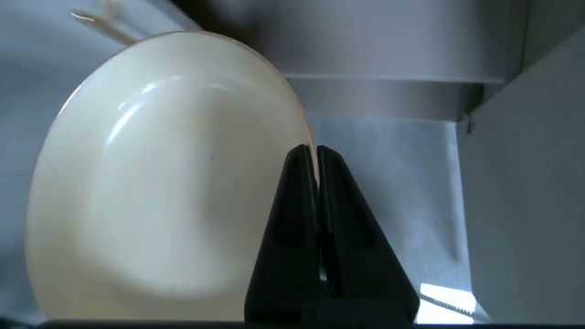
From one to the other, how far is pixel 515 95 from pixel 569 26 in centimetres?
10.5

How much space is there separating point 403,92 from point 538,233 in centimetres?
41.3

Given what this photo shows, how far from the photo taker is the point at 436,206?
75.9 cm

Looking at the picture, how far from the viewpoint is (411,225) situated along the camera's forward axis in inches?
30.75

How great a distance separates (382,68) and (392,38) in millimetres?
44

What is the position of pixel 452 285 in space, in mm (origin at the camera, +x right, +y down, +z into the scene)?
(404, 306, 747)

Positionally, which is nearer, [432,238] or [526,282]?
[526,282]

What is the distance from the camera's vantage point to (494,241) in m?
0.478

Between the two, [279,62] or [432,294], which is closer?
[279,62]

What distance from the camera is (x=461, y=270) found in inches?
28.95

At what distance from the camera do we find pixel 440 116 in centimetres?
64.9

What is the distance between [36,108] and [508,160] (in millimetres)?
836

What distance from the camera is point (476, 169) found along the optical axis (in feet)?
1.734

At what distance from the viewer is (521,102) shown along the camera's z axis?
1.176 feet

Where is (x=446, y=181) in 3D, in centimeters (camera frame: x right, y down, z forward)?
(39.1, 4.4, 75.1)

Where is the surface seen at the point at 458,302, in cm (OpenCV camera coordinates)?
(42.6, 35.5, 75.6)

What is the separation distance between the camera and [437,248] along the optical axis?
757 mm

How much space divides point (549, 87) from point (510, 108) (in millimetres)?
87

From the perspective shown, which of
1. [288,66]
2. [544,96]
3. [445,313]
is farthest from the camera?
[445,313]

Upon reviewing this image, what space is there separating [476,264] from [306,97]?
1.714 ft

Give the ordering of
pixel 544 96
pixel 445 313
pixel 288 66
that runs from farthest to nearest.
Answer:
pixel 445 313 → pixel 288 66 → pixel 544 96

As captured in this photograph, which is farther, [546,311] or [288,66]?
[288,66]

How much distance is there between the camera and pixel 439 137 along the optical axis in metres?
0.761
